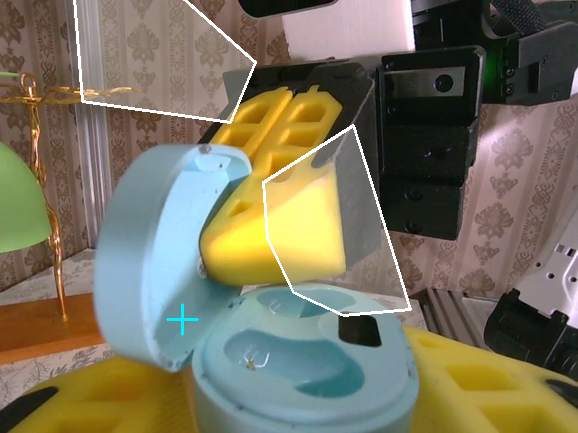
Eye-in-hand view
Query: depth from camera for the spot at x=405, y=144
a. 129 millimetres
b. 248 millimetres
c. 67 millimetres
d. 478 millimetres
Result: a
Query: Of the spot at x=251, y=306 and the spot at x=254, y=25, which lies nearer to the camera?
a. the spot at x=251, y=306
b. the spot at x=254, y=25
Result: a
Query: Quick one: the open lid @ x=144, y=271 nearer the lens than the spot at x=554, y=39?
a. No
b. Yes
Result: b
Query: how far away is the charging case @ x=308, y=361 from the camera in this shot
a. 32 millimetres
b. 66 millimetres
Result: b
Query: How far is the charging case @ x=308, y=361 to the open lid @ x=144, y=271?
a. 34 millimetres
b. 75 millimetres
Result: a
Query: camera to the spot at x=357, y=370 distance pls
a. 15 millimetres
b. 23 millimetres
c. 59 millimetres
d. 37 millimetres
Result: c
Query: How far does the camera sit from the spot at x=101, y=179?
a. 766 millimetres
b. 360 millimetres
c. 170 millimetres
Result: a
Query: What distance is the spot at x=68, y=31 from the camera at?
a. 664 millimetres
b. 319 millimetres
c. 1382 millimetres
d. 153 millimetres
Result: a
